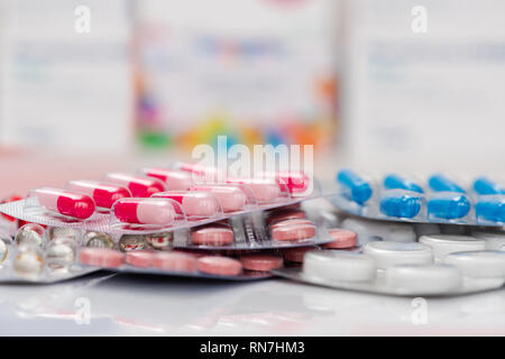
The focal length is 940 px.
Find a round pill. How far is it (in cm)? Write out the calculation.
Location: (423, 278)
Endpoints: (384, 276), (460, 279)
Size in the image = sqrt((460 - 384)^2 + (279 - 276)^2) = 76 px
Real size: about 1.4 cm
Depth = focal length * real size / size in the image = 940 * 1.4 / 76 = 17.3 cm
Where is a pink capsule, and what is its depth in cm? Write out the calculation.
Location: (193, 202)
Endpoints: (153, 194), (220, 209)
Size in the image = sqrt((220 - 153)^2 + (209 - 194)^2) = 69 px
Real size: about 1.4 cm
Depth = focal length * real size / size in the image = 940 * 1.4 / 69 = 19.1 cm
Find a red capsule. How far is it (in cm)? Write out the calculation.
Location: (99, 191)
Endpoints: (66, 184), (130, 196)
Size in the image = sqrt((130 - 66)^2 + (196 - 184)^2) = 65 px
Real size: about 1.4 cm
Depth = focal length * real size / size in the image = 940 * 1.4 / 65 = 20.2 cm
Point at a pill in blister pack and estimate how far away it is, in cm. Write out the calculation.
Location: (63, 202)
Endpoints: (28, 193), (94, 209)
Size in the image = sqrt((94 - 28)^2 + (209 - 193)^2) = 68 px
Real size: about 1.4 cm
Depth = focal length * real size / size in the image = 940 * 1.4 / 68 = 19.4 cm
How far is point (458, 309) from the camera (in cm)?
17.2
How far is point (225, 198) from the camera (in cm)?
19.7
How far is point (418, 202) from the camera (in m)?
0.207
